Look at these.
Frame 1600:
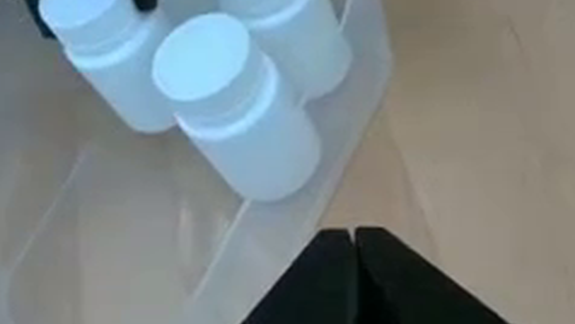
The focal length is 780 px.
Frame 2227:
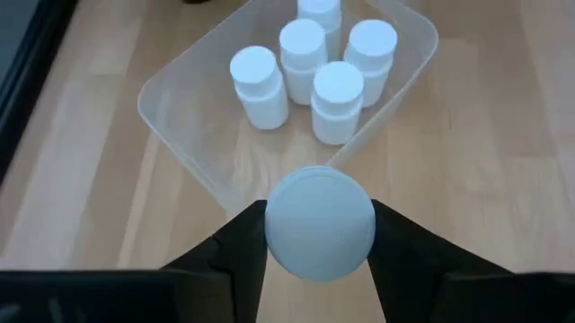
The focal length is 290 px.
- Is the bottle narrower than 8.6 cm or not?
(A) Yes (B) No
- A
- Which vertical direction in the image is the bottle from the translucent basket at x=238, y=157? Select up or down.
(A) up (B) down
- A
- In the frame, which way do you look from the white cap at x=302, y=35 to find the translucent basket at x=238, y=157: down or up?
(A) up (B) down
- B
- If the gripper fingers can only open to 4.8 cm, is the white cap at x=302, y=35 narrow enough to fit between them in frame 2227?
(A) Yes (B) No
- A
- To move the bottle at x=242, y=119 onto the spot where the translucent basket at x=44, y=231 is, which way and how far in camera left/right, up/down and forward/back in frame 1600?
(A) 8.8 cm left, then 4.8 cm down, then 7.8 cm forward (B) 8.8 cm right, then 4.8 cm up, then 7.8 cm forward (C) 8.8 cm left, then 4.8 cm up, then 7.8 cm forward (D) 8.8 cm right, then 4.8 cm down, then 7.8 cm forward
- A
